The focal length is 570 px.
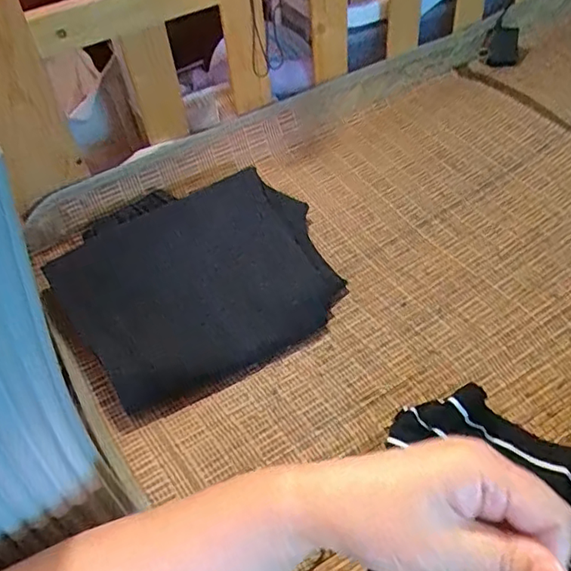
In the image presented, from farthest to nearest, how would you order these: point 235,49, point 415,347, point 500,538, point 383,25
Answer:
point 383,25 → point 235,49 → point 415,347 → point 500,538

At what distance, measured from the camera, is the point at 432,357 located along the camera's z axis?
1.990ft

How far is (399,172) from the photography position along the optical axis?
805 millimetres

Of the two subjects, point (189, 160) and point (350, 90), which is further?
point (350, 90)

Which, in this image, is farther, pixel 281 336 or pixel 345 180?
pixel 345 180

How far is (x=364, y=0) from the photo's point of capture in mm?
836

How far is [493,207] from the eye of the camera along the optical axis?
0.742 m

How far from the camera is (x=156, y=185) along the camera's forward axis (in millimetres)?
772

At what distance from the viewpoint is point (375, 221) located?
2.456 ft

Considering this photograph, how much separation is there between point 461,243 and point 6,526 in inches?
22.73

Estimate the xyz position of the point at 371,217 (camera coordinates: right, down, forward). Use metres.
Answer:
(0.115, -0.090, 0.755)

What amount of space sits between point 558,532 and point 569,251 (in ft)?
1.722

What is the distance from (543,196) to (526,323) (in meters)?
0.210

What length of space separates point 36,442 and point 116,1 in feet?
1.723

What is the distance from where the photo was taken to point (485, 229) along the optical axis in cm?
71.8

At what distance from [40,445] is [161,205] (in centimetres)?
45.0

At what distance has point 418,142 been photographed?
84.4cm

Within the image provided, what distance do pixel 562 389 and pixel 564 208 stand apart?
26.7 cm

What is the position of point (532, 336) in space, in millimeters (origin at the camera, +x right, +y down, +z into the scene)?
(267, 55, 611)

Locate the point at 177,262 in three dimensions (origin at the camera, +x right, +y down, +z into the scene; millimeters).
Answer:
(-126, -27, 664)

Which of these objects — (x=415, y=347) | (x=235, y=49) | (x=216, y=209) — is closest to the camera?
(x=415, y=347)

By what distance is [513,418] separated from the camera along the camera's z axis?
0.555m

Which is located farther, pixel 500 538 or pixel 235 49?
pixel 235 49
